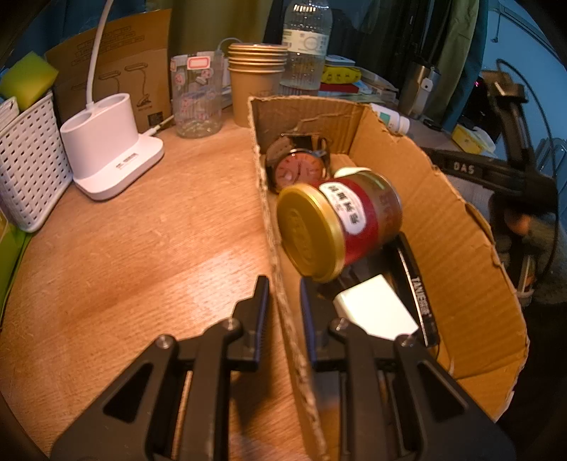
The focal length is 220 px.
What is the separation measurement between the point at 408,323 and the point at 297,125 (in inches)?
7.68

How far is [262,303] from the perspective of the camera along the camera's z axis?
0.317ft

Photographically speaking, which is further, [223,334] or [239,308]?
[239,308]

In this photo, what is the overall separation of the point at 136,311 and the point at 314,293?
0.108 m

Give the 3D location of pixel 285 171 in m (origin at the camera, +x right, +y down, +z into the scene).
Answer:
(0.003, -0.044, 0.163)

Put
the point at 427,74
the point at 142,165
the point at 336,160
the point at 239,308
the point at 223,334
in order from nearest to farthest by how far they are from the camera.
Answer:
the point at 223,334 → the point at 239,308 → the point at 142,165 → the point at 336,160 → the point at 427,74

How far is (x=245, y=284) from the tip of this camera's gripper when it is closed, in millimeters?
22

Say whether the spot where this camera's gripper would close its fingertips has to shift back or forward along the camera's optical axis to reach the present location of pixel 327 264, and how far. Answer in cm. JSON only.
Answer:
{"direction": "back", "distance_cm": 2.5}

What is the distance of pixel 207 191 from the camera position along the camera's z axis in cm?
17.8

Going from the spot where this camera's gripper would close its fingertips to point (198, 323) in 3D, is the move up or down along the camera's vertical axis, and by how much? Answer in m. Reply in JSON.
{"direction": "down", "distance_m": 0.020}

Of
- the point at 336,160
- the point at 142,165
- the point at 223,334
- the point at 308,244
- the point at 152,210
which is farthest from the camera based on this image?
the point at 336,160

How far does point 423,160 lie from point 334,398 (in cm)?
17.1

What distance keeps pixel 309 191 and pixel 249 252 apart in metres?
0.064

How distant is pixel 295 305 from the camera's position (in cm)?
12.7

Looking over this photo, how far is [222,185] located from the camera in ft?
0.608

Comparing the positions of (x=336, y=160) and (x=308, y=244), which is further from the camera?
(x=336, y=160)

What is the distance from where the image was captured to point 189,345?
0.230 ft

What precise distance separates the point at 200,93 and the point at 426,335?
0.289 m

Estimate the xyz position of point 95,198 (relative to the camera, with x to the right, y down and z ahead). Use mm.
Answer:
(-175, -29, 148)

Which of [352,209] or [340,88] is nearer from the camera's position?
[352,209]

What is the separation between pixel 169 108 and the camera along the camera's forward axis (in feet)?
0.765

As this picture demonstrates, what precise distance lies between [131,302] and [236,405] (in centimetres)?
8.8

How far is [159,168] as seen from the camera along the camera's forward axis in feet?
0.629

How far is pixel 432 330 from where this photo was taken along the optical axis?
96 millimetres

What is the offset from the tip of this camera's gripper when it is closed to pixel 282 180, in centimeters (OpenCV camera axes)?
(0.1, -7.3, 3.7)

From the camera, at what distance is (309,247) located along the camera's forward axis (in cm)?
11.6

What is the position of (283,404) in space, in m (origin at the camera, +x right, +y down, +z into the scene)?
(0.001, 0.094, 0.089)
